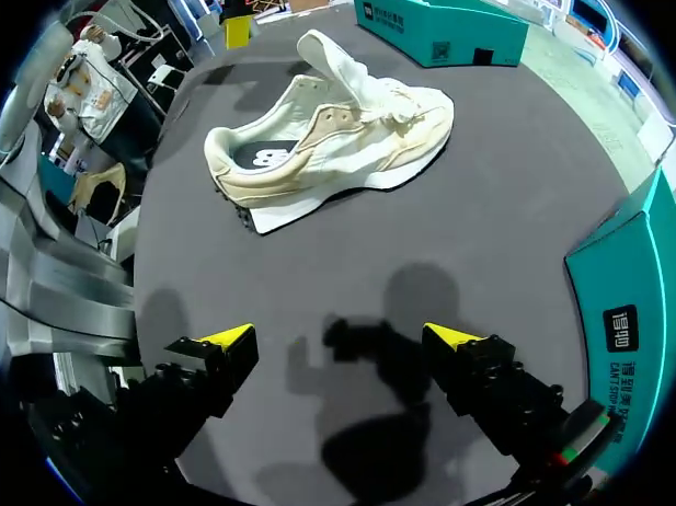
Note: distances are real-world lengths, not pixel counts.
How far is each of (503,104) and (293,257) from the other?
0.421 m

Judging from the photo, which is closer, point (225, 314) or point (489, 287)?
point (489, 287)

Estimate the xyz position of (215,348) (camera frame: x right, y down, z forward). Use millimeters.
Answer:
(-44, 35, 71)

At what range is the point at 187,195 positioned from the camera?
310mm

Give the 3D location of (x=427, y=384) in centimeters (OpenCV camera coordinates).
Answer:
(8.5, 12.6, 18.4)

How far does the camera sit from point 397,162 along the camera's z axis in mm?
217

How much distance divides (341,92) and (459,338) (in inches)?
9.32

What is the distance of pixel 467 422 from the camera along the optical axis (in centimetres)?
16.1

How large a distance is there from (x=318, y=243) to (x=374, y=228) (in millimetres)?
61

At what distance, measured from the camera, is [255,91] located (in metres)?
0.369

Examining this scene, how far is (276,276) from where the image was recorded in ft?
0.796

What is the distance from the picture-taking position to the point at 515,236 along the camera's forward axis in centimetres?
20.6

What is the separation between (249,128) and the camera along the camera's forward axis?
0.674 feet

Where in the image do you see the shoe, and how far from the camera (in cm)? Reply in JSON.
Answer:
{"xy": [334, 129], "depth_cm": 16.9}

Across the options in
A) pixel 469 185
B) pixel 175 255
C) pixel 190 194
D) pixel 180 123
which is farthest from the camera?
pixel 180 123

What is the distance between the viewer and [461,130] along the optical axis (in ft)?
0.843

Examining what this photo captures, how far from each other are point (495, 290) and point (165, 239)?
1.467ft

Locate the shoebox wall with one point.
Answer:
(630, 311)

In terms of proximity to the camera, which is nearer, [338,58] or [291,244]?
[338,58]
